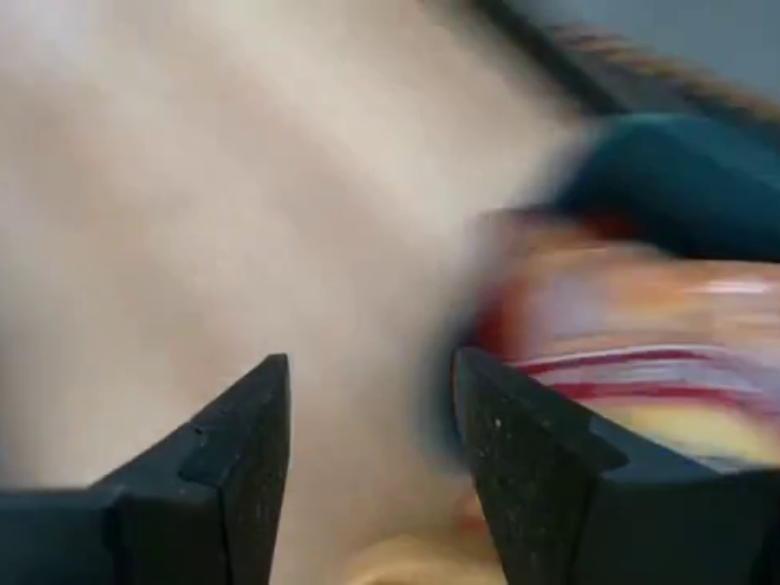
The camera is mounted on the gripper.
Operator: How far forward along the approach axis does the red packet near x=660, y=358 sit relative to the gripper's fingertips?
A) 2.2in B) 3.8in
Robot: A
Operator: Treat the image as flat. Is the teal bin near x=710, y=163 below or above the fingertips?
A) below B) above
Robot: B
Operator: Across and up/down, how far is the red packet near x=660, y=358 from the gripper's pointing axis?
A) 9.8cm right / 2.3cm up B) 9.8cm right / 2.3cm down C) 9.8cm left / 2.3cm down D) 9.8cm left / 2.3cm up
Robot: B
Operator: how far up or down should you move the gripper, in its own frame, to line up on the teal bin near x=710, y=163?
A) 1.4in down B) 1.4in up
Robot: B
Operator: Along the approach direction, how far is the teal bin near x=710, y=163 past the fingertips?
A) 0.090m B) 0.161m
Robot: A
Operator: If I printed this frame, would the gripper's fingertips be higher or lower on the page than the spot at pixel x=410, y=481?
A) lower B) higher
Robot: B
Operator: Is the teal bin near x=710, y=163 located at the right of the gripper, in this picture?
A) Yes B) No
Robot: A
